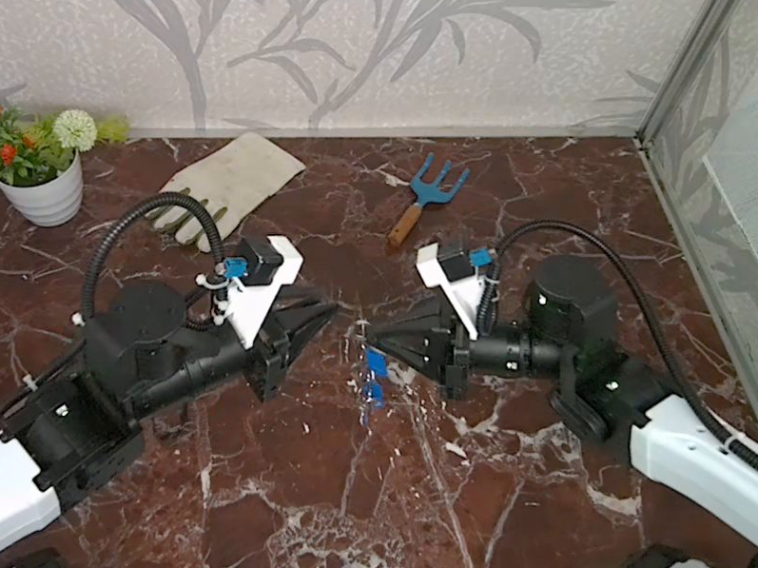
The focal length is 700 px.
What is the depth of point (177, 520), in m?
0.833
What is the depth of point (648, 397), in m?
0.582
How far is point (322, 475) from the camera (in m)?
0.866
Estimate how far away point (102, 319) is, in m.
0.506
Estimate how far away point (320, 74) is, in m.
1.202
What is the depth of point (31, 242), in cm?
109.8
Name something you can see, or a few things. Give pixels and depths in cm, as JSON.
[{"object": "white flower pot", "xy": [53, 202], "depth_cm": 105.9}, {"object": "artificial green plant with flowers", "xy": [32, 146], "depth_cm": 99.7}]
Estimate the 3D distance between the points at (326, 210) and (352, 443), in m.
0.383
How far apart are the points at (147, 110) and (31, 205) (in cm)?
28.9
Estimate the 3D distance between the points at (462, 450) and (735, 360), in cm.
45.2
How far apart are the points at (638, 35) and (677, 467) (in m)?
0.812
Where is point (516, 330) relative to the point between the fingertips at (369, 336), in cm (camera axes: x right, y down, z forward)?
13.3, -1.6, -5.3
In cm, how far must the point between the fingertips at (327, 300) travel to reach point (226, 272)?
15.1
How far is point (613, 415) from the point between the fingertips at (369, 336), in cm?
23.4
